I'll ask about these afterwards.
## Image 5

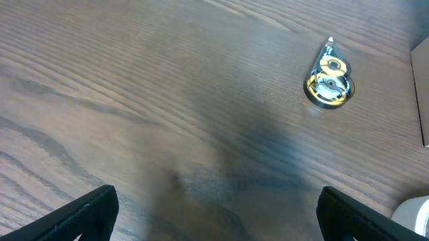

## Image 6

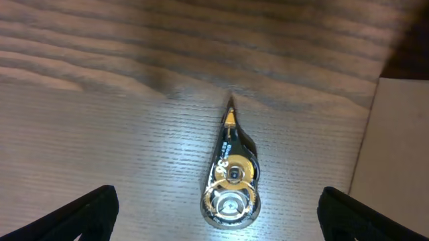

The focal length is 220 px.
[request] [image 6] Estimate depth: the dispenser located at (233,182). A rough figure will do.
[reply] About 6 inches.
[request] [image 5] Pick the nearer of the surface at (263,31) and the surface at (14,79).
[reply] The surface at (14,79).
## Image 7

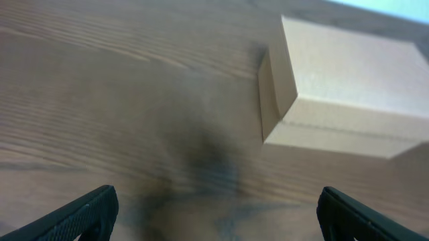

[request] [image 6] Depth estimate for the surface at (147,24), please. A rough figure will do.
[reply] About 5 inches.
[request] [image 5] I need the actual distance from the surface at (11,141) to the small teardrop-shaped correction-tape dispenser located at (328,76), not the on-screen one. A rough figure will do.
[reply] About 12 inches.
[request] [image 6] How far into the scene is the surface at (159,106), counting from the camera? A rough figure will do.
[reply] About 6 inches.
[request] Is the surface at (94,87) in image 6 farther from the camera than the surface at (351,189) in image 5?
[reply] No.
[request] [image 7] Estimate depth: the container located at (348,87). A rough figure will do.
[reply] About 9 inches.
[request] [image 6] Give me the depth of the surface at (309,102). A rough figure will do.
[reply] About 6 inches.
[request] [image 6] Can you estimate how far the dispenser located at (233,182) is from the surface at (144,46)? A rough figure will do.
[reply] About 4 inches.
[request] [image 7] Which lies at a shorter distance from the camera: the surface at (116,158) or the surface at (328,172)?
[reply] The surface at (116,158).
